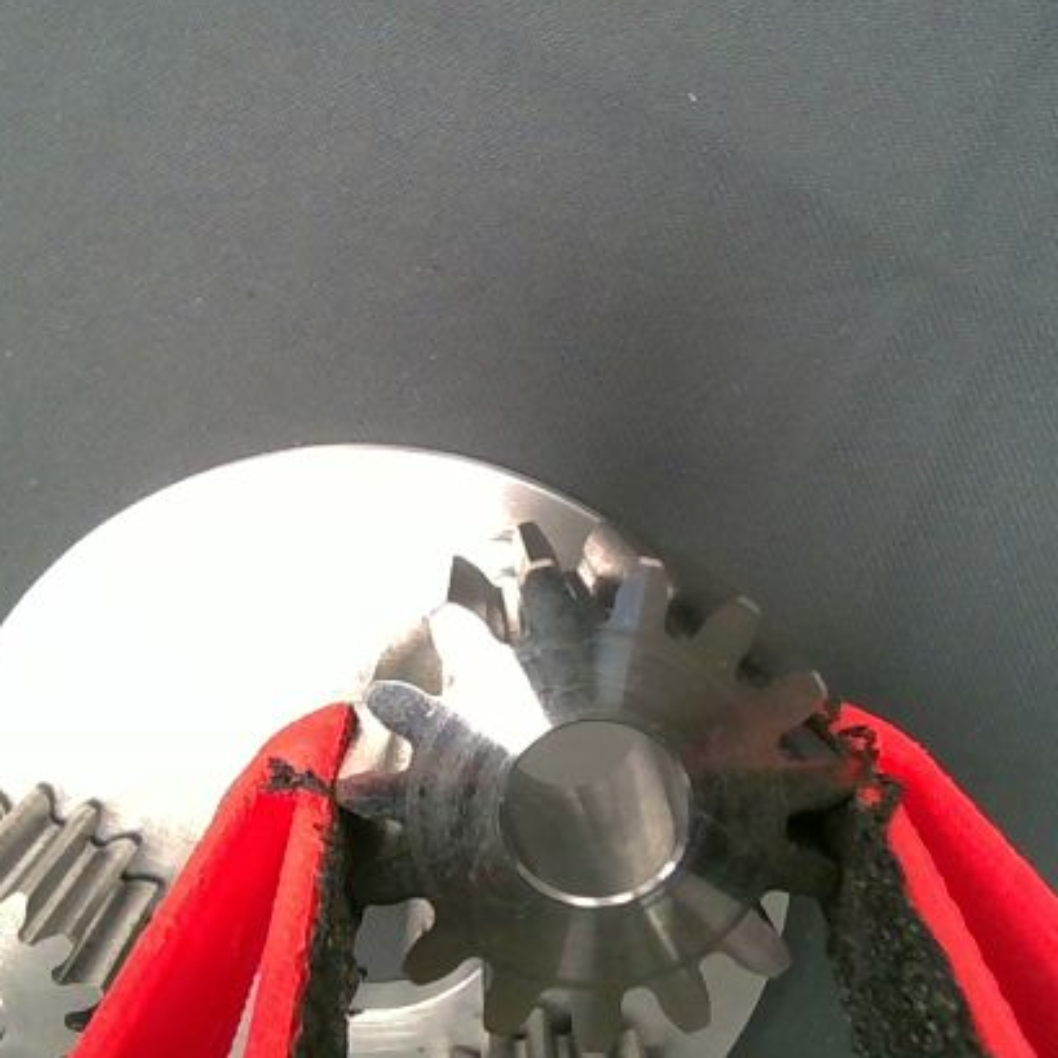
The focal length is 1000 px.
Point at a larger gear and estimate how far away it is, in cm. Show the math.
Location: (689, 766)
Endpoints: (382, 683), (759, 894)
Apparent size = √((759 - 382)² + (894 - 683)²) = 432 px
True size ≈ 3.4 cm
Distance = focal length · true size / apparent size = 1000 · 3.4 / 432 = 7.9 cm
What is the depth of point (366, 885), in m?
0.081
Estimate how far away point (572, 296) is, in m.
0.152
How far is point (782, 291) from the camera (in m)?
0.154
